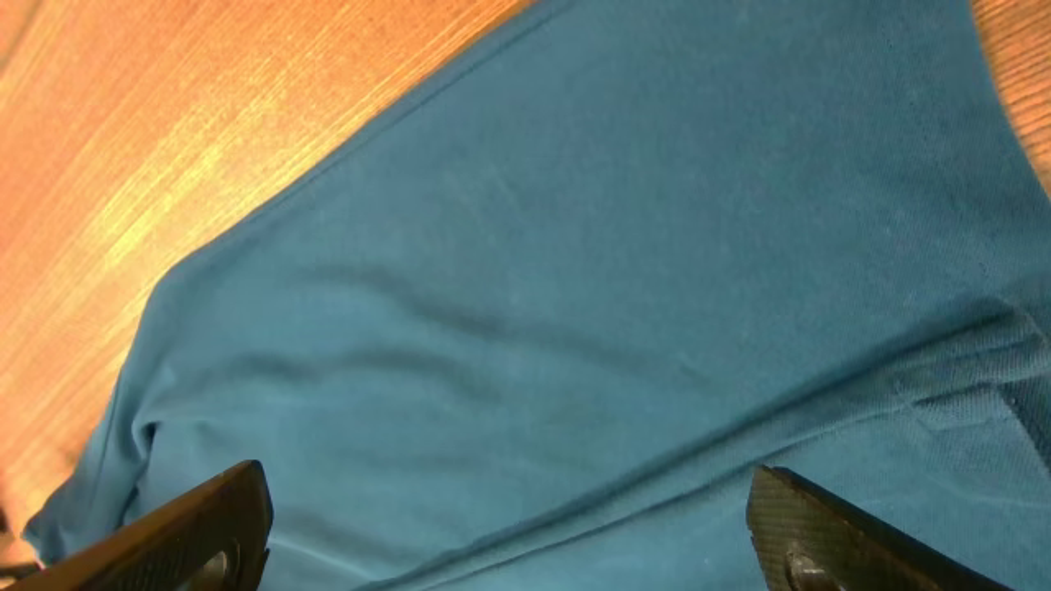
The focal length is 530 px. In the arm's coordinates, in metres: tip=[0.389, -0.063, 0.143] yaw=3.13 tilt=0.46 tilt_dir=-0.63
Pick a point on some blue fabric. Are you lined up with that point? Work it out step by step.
Blue fabric: at (659, 265)
Going straight down, the gripper lands at: (653, 319)
Offset right in the picture ≈ 0.002 m
Offset up in the picture ≈ 0.024 m
Picture right, in the arm's axes = (cos(yaw), sin(yaw)) = (cos(3.13), sin(3.13)) = (-1.000, 0.012)
Picture up, in the arm's axes = (-sin(yaw), cos(yaw)) = (-0.012, -1.000)
Move = offset right × picture right + offset up × picture up = 0.002 × (-1.000, 0.012) + 0.024 × (-0.012, -1.000) = (-0.002, -0.024) m
Target = tip + move = (0.389, -0.063) + (-0.002, -0.024) = (0.387, -0.087) m
Distance to move = √((-0.002)² + (-0.024)²) = 0.024 m
Lined up (within 0.02 m)? 0.024 ≥ 0.02, so no
